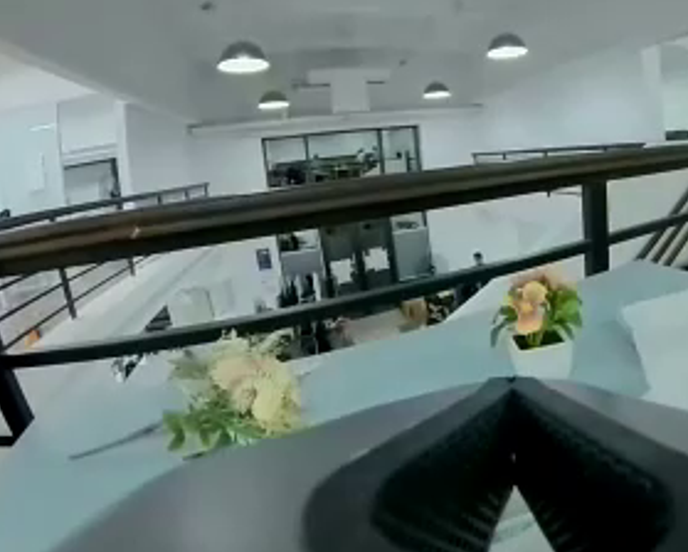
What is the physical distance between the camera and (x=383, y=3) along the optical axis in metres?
3.991

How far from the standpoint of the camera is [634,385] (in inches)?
13.67

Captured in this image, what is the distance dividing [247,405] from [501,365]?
12.32 inches

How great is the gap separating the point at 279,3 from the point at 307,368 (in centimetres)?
478.3

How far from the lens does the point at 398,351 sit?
59.5cm

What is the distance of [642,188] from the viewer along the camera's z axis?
95.64 inches

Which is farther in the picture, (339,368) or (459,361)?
(339,368)

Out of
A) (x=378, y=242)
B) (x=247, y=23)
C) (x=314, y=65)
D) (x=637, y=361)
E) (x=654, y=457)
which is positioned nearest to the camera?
(x=654, y=457)

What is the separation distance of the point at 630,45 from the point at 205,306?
22.683ft

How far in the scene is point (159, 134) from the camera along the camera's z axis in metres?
5.403

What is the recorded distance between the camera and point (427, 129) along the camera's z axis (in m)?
6.376

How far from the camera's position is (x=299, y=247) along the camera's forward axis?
758.4cm

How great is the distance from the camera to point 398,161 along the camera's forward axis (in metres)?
6.598

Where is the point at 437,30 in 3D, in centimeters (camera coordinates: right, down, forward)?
(111.3, -351.9, 455.5)

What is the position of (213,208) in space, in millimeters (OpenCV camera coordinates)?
(-224, -107, 664)

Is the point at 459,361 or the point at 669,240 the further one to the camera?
the point at 669,240

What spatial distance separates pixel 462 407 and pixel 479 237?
22.496 ft

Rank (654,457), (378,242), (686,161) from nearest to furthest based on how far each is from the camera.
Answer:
(654,457), (686,161), (378,242)

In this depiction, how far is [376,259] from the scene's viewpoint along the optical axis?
7750 millimetres

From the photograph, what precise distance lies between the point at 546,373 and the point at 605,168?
60.2cm

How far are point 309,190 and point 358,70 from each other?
5724mm

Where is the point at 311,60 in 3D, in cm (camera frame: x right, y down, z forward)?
(-69.3, -322.2, 537.6)

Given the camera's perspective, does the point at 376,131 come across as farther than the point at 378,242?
No
